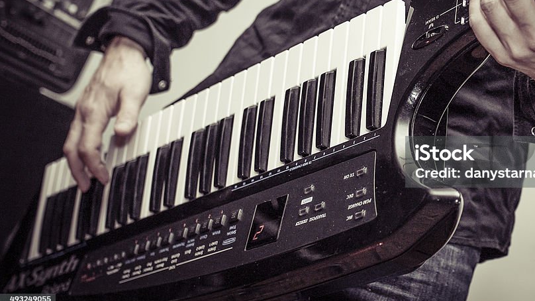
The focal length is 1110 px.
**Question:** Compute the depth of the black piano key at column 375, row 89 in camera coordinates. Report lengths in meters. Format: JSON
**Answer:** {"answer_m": 1.072}

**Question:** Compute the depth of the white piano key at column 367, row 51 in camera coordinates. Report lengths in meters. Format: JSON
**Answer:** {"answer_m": 1.116}

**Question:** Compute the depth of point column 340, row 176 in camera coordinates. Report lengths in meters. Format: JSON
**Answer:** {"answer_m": 1.060}

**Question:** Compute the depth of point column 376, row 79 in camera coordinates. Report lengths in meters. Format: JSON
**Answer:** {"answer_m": 1.079}

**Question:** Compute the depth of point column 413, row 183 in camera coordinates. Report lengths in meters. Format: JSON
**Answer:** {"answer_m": 0.995}

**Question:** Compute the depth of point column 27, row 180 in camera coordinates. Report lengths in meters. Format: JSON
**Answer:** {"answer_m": 1.625}

